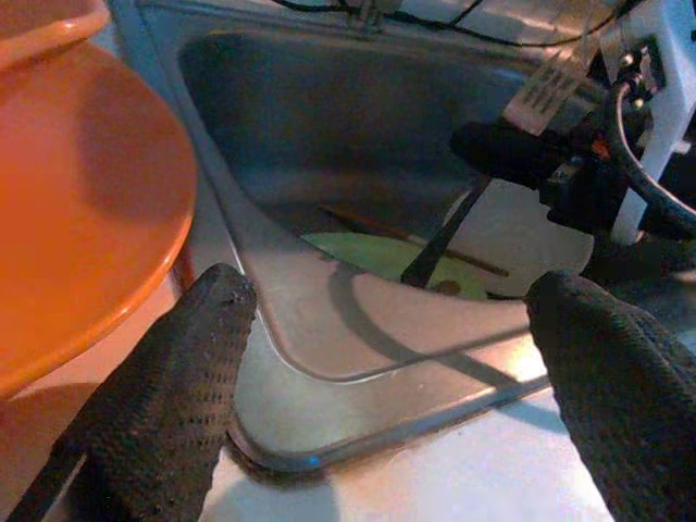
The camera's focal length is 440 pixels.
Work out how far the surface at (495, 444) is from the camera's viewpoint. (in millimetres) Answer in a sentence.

The estimated depth of the surface at (495, 444) from the camera is 148 mm.

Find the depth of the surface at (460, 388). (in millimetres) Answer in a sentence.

The surface at (460, 388) has a depth from the camera of 154 mm.

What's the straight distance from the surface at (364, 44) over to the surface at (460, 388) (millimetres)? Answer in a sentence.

As the crow flies, the surface at (364, 44) to the surface at (460, 388) is 387 mm.

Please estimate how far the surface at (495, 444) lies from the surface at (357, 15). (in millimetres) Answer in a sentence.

The surface at (357, 15) lies at a distance from the surface at (495, 444) of about 446 mm.

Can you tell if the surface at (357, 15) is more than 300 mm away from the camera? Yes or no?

yes

